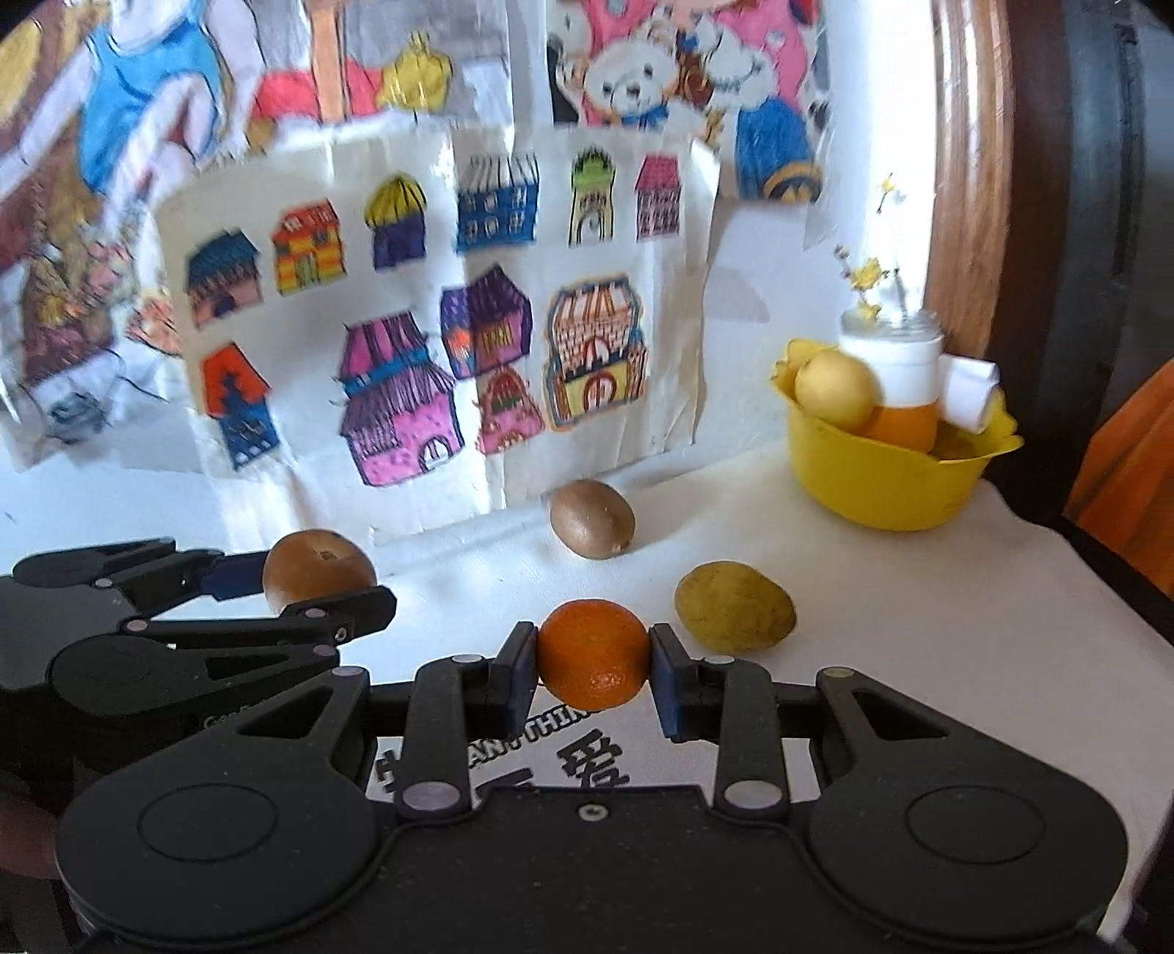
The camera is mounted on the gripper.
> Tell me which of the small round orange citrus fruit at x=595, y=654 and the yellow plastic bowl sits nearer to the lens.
small round orange citrus fruit
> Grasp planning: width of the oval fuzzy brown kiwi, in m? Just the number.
0.057
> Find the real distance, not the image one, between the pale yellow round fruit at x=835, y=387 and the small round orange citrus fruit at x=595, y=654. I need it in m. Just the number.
0.289
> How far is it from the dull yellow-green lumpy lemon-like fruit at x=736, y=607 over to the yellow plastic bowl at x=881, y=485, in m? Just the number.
0.156
